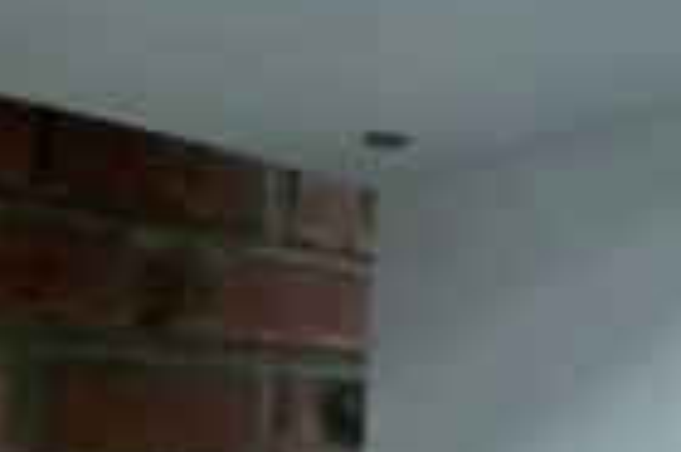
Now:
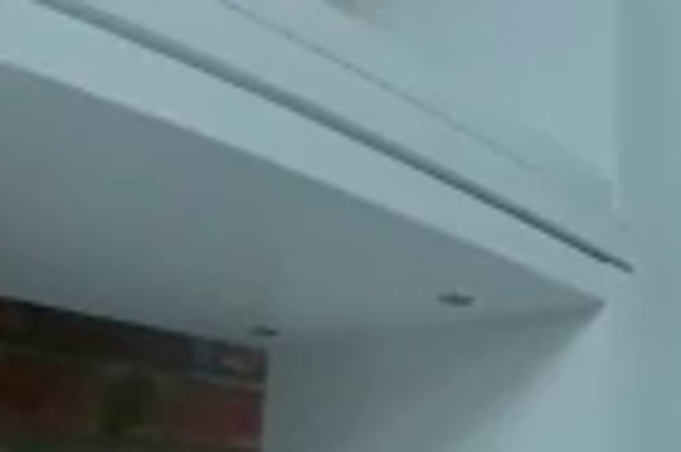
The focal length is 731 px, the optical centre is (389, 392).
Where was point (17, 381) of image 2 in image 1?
[11, 253]
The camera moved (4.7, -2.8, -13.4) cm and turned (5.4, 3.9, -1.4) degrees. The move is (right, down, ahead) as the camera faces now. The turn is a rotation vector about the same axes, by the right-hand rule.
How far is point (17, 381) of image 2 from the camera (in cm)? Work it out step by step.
Match in image 1: (11, 253)
Lens distortion: too large to triangulate
Depth ≈ 40.7 cm
